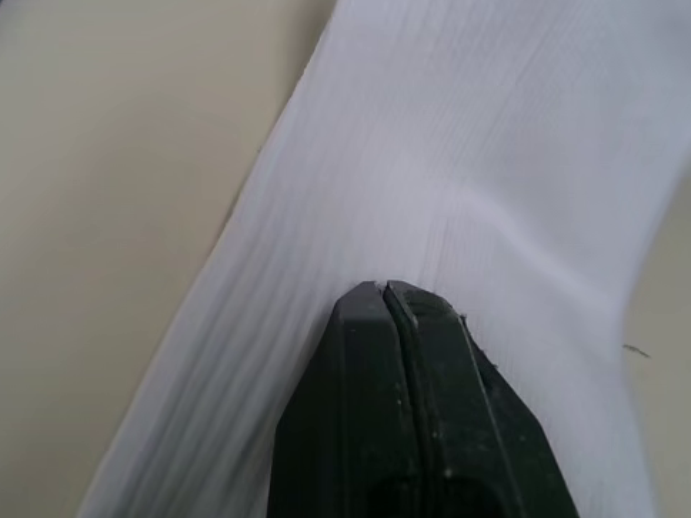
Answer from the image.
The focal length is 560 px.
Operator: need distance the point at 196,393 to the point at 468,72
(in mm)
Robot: 79 mm.
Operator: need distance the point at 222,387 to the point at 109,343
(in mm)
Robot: 25 mm.
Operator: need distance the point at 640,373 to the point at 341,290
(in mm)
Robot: 61 mm.
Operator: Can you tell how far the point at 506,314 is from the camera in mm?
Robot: 101 mm.
